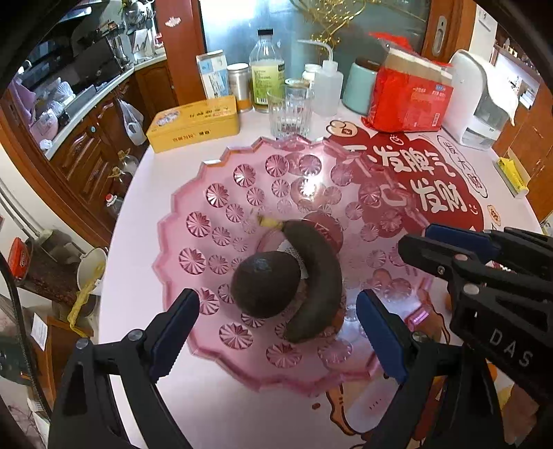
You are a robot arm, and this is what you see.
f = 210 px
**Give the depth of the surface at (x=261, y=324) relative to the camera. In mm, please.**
Close to 182 millimeters.

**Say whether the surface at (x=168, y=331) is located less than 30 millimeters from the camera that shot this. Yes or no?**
No.

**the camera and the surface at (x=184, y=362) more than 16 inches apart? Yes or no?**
No.

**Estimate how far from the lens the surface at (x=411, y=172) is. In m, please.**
I'd say 0.328 meters.

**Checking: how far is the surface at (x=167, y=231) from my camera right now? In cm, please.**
Maybe 19.1 centimeters.

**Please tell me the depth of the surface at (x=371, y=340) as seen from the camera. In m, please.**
0.089 meters.

